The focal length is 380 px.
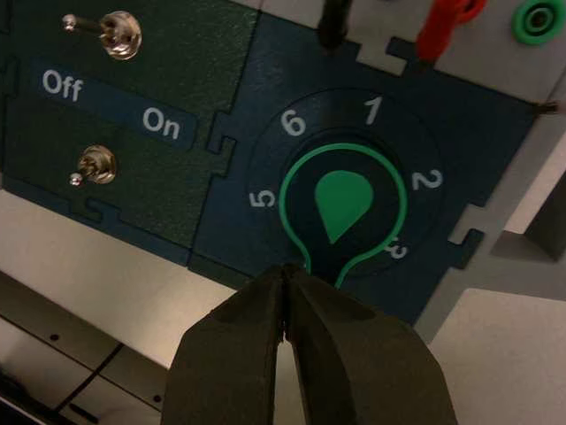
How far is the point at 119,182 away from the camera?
15.9 centimetres

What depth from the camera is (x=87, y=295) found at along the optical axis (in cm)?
29.3

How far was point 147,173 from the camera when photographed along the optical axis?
156 millimetres

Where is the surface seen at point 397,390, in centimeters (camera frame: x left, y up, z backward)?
(-2.1, -3.3, -7.1)

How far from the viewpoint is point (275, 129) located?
0.464 ft

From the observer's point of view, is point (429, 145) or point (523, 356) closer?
point (429, 145)

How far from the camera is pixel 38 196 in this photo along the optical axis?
169mm

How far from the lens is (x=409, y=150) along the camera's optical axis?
13.6cm

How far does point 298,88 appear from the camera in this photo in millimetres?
136

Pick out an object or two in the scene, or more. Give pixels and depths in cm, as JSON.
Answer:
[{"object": "knob", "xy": [343, 206], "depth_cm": 12.5}]

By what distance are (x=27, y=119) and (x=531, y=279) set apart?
0.214 meters

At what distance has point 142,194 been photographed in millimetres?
159

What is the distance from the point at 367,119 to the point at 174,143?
0.075 metres

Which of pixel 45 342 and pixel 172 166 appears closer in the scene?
pixel 172 166

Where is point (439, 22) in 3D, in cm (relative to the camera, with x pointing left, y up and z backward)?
(-3.8, 4.7, -9.5)

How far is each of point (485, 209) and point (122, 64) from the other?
147 mm

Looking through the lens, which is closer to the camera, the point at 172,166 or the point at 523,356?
the point at 172,166

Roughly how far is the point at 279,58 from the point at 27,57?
4.14 inches
